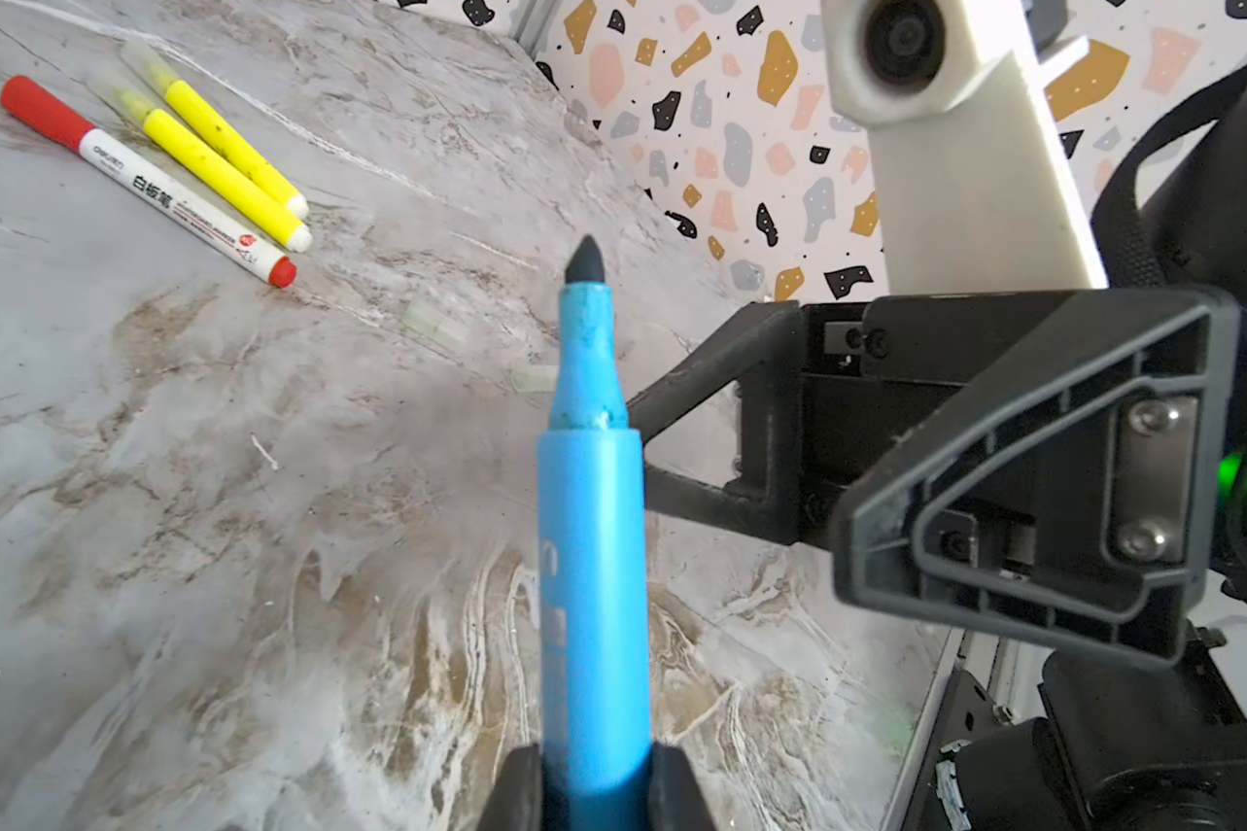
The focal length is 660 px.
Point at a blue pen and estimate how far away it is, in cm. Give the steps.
Pixel: (595, 605)
Endpoints: (541, 605), (647, 603)
Size in pixels = √((647 − 541)² + (605 − 603)²) = 106 px
Actual size ≈ 1.4 cm
Distance from the camera = focal length × actual size ÷ size in pixels = 660 × 1.4 ÷ 106 = 8.7 cm
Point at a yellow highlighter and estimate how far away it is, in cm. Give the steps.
Pixel: (109, 83)
Endpoints: (96, 71), (306, 247)
Size in pixels = √((306 − 96)² + (247 − 71)²) = 274 px
Actual size ≈ 14.8 cm
Distance from the camera = focal length × actual size ÷ size in pixels = 660 × 14.8 ÷ 274 = 35.6 cm
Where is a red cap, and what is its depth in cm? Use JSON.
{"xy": [31, 103], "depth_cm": 30.7}
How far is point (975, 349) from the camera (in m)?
0.150
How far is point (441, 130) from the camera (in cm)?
52.9
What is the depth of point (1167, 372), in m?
0.115
